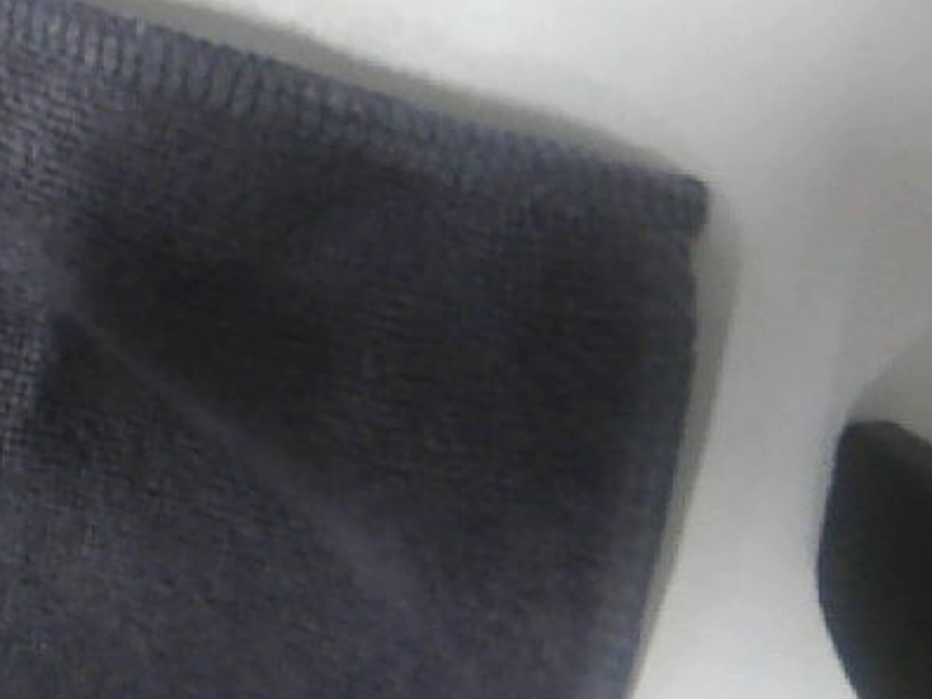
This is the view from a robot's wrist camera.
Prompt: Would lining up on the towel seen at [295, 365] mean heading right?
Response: Nope.

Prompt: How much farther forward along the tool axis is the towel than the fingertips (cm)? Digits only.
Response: 1.7

